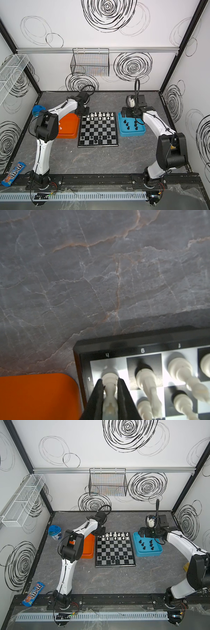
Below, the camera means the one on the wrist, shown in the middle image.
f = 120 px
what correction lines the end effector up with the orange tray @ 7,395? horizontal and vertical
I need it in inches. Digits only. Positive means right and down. (-3, 0)
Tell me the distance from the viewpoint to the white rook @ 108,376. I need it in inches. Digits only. 4
